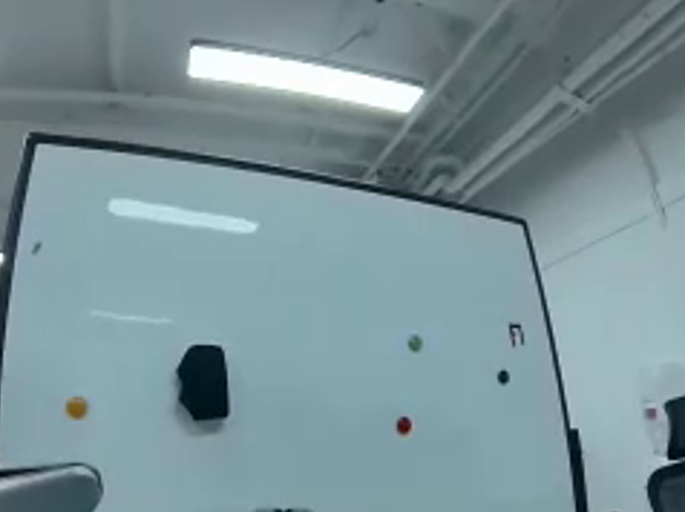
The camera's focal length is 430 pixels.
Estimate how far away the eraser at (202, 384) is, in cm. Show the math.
Physical size ≈ 12.1 cm
Edges: (202, 343), (202, 424)
Size in the image = 424 − 343 = 81 px
Depth = focal length × physical size ÷ size in the image = 430 × 12.1 ÷ 81 = 64.2 cm
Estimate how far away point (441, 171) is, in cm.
325.4
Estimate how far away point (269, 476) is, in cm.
66.1
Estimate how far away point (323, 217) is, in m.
0.863
